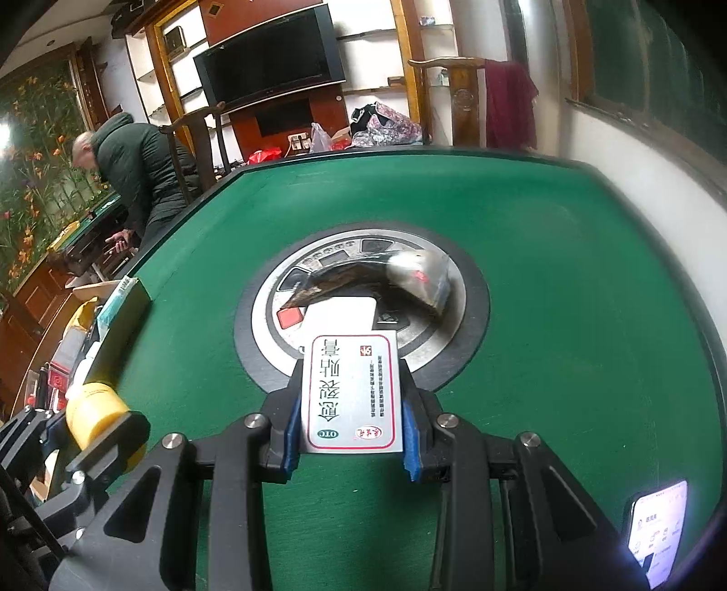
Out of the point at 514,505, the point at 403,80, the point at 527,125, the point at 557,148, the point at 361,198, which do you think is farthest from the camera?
the point at 403,80

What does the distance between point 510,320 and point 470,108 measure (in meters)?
1.099

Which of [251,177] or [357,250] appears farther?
[251,177]

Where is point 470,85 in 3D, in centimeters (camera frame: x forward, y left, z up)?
(79.2, -48.5, 85.2)

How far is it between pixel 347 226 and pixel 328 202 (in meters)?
0.085

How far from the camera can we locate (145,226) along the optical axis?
987mm

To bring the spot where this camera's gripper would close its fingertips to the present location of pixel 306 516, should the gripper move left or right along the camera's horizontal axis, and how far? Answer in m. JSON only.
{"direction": "left", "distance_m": 0.025}

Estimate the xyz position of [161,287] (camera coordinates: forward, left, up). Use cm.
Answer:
(32.5, 25.5, 1.9)

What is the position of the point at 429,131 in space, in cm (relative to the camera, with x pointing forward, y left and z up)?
(167.3, -57.4, 120.2)

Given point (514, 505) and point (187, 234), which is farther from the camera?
point (187, 234)

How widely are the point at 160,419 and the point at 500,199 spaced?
1.496 feet

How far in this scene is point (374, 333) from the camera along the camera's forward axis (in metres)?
0.107

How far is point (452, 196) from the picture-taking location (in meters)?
0.344

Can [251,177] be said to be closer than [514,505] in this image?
No

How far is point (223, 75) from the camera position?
5.083ft

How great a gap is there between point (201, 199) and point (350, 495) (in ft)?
1.992

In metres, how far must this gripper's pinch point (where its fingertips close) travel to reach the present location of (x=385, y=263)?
0.094

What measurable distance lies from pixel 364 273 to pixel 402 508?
0.158 metres

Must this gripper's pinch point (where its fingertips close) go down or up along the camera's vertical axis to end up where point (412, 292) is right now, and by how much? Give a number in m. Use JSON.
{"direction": "up", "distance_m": 0.042}

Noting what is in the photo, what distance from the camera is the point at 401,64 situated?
4.628ft

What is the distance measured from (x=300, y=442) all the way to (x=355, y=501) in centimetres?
8.4

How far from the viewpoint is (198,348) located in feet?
0.771

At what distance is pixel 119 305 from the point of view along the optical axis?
0.247m

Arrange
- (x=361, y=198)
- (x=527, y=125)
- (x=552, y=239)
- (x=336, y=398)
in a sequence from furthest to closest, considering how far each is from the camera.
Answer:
(x=527, y=125)
(x=361, y=198)
(x=552, y=239)
(x=336, y=398)

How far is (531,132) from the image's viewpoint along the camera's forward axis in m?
0.766

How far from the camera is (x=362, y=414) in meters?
0.089

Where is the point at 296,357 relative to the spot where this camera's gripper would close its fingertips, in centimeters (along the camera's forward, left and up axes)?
(7.9, 4.0, -0.5)
